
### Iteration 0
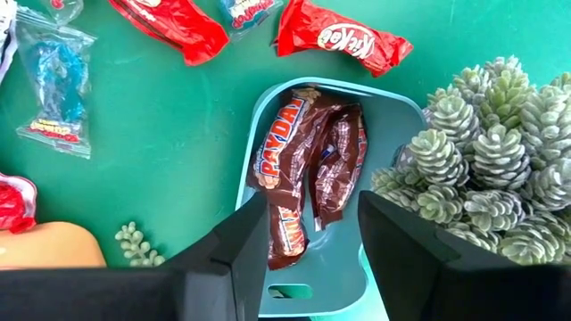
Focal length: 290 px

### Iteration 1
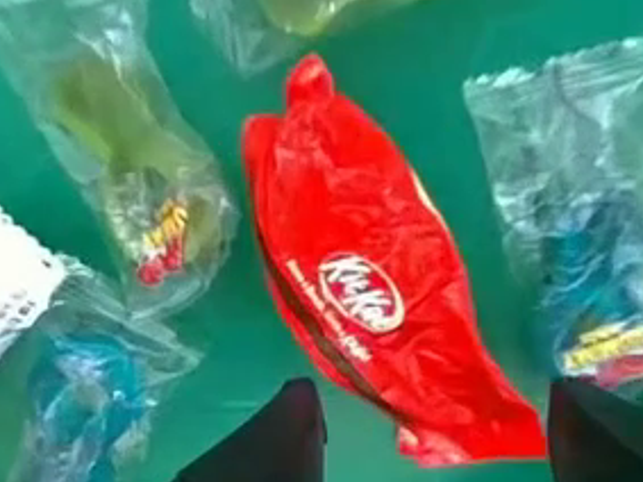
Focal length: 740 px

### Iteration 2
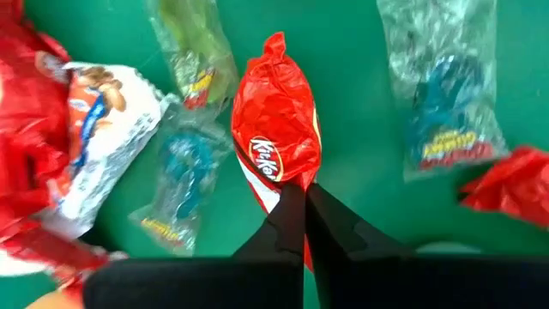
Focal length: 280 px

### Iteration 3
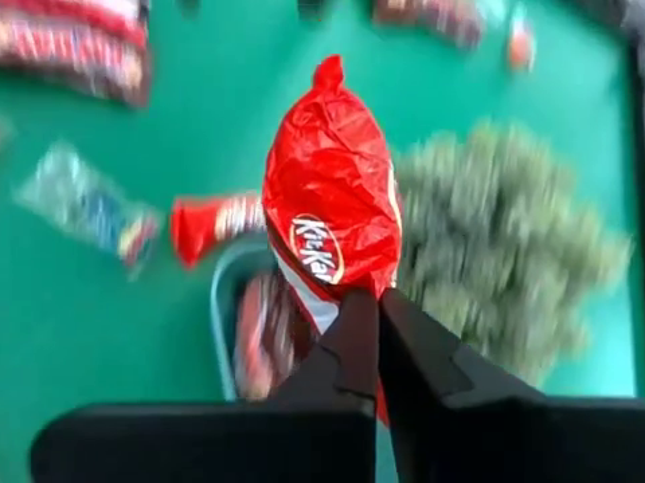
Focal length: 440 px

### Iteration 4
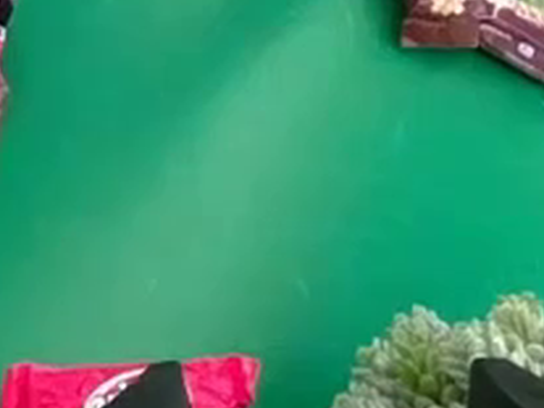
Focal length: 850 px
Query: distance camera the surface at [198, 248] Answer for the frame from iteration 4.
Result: 32.1 cm
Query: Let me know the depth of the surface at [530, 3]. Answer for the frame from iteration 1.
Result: 15.4 cm
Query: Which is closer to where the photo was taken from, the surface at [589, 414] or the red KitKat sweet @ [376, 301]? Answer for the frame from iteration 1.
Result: the surface at [589, 414]
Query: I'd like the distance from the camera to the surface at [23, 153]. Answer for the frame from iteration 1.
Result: 16.1 cm
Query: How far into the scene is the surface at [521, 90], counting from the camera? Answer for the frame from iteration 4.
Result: 44.9 cm
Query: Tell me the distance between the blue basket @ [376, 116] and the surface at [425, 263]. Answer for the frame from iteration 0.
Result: 15.3 cm
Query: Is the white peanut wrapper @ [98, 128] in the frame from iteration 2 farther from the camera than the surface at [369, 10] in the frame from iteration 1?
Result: no
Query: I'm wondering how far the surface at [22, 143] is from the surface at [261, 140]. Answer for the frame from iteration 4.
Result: 9.9 cm
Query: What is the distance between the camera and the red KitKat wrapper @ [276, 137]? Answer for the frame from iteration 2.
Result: 10.2 cm
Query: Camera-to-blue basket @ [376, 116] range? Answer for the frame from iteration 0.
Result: 20.3 cm
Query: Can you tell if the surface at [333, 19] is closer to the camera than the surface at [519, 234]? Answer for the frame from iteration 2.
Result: yes
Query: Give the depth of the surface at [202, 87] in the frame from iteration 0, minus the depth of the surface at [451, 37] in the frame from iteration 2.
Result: 8.3 cm
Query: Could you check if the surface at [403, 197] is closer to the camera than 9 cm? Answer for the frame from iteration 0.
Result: no
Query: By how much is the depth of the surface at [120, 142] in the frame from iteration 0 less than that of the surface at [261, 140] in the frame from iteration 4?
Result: 16.8 cm
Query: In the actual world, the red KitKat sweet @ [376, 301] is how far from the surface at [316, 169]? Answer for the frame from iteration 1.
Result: 2.8 cm
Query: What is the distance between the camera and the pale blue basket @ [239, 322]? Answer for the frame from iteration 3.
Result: 24.0 cm
